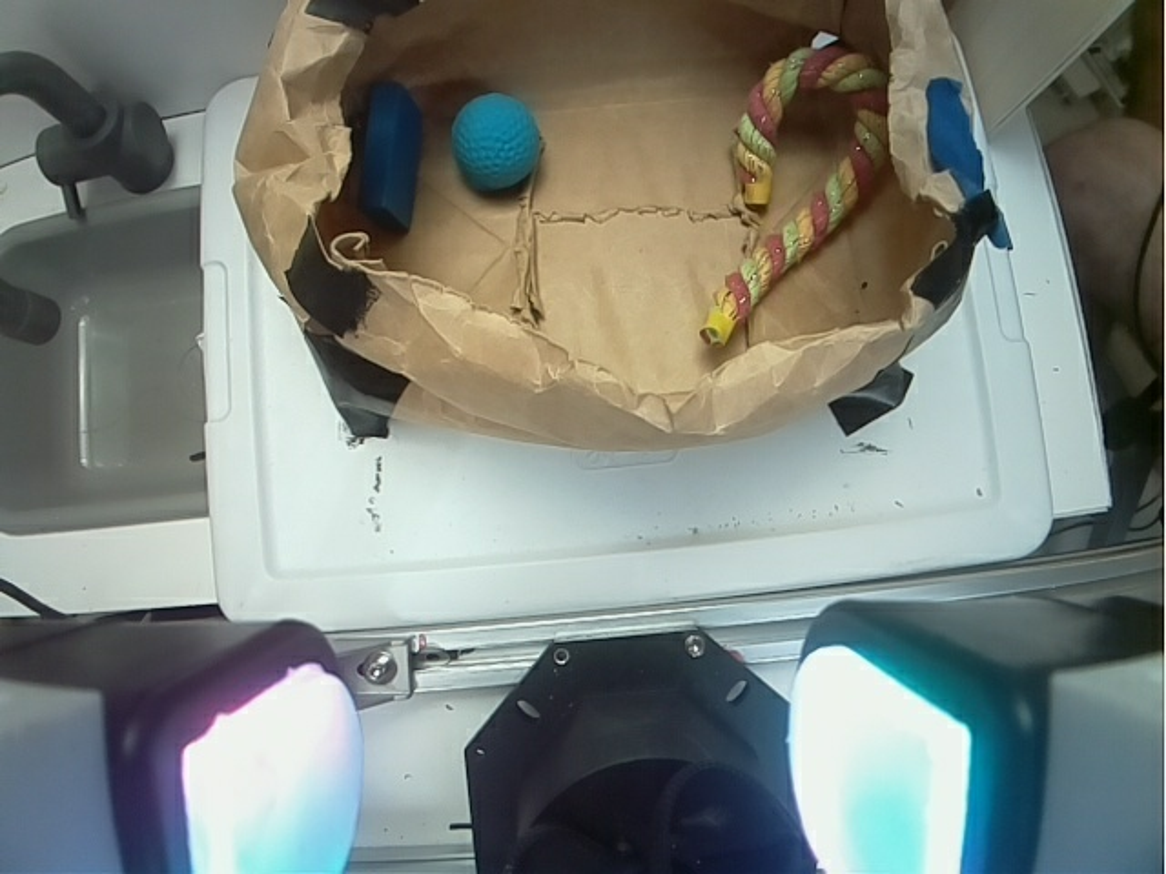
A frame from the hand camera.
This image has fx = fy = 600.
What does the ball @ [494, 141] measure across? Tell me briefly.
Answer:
Roughly 0.041 m.
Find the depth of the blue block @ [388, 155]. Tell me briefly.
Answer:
0.270 m.
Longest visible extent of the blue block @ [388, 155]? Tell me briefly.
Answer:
close to 0.070 m
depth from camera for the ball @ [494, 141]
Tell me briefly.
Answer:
That's 0.262 m.
